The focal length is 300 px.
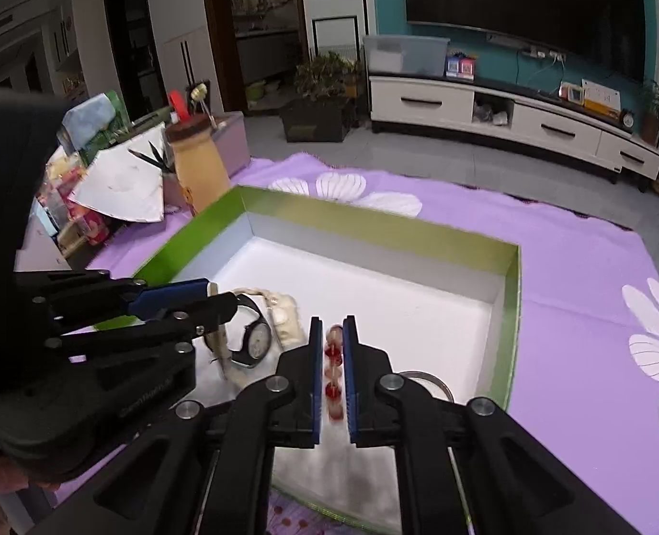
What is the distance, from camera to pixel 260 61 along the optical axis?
2580 millimetres

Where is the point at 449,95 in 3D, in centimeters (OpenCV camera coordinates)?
(66.1, -93.6, 131.7)

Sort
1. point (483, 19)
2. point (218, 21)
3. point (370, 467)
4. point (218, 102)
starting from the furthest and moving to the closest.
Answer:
point (218, 102), point (218, 21), point (483, 19), point (370, 467)

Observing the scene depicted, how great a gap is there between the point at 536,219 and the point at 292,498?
40.7 centimetres

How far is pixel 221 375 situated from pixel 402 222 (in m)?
0.192

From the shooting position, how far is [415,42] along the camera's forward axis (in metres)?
1.191

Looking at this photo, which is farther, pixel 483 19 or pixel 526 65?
pixel 526 65

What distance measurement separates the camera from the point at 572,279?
9.60 inches

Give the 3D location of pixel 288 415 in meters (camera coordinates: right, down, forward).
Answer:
(-0.011, 0.039, 0.070)

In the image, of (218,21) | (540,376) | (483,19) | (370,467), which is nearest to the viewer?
(370,467)

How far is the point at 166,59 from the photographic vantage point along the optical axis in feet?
6.650

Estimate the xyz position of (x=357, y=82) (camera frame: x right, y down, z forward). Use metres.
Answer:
(0.177, -1.167, 1.590)

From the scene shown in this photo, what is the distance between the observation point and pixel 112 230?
1.322 ft

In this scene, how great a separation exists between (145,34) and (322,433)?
4.683 metres

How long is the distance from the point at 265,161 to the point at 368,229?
327 mm

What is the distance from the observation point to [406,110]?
1.484 meters

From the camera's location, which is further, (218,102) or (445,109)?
(218,102)

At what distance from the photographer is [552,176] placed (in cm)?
123.0

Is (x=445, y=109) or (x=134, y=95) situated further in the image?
(x=134, y=95)

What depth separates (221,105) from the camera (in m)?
2.265

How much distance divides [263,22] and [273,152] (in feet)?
9.615

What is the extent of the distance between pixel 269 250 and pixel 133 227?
0.851ft

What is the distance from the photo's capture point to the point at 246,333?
0.693ft
